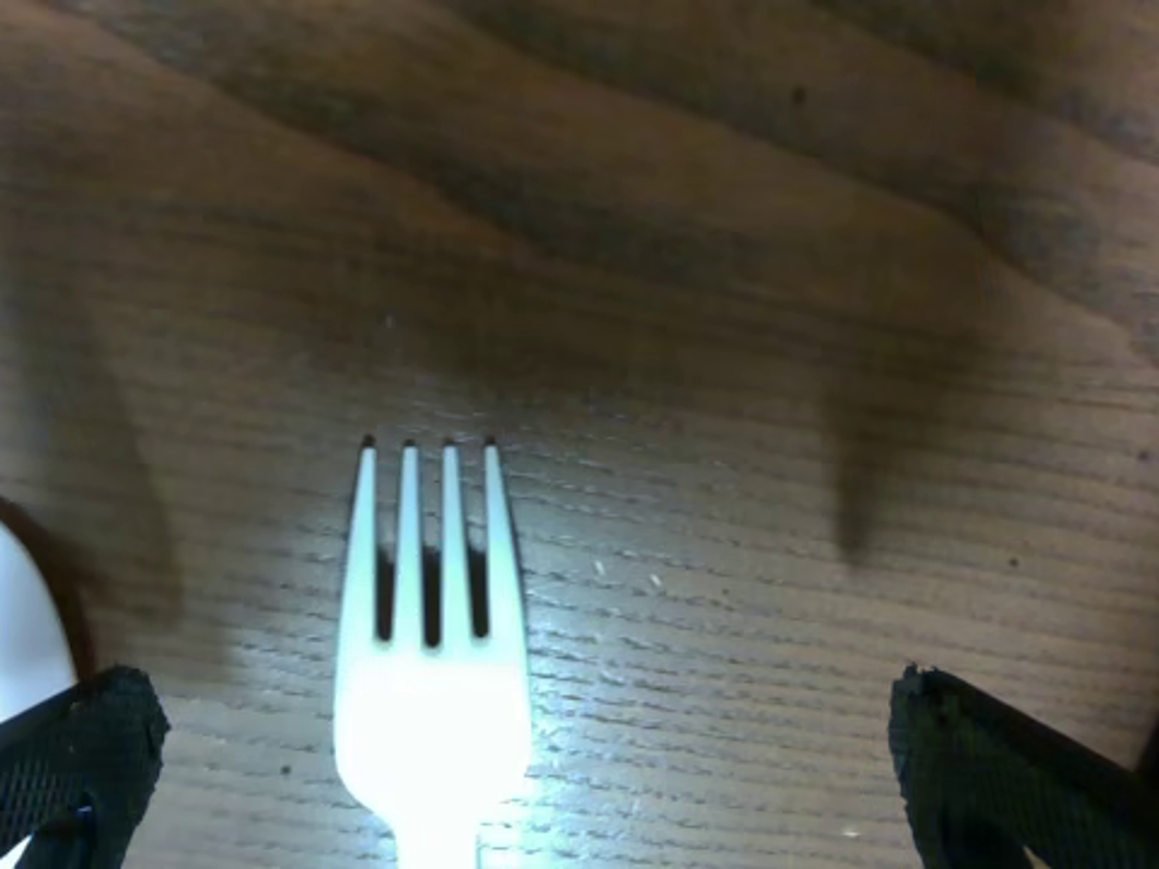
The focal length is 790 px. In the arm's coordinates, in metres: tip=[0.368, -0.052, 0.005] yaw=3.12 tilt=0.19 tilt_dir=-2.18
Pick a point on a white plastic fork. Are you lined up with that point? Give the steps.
White plastic fork: pixel (433, 713)
Where the gripper would land: (505, 677)
Gap right in the picture: about -0.009 m
Gap up in the picture: about -0.005 m
Picture right, in the arm's axes = (cos(yaw), sin(yaw)) = (cos(3.12), sin(3.12)) = (-1.000, 0.022)
Picture up, in the arm's axes = (-sin(yaw), cos(yaw)) = (-0.022, -1.000)
Move = gap right * picture right + gap up * picture up = -0.009 * (-1.000, 0.022) + (-0.005) * (-0.022, -1.000) = (0.009, 0.005) m
Goal = tip + move = (0.368, -0.052) + (0.009, 0.005) = (0.377, -0.047) m
Distance to move = sqrt(0.009^2 + 0.005^2) = 0.010 m
Lined up (within 0.02 m)? 0.010 < 0.02, so yes
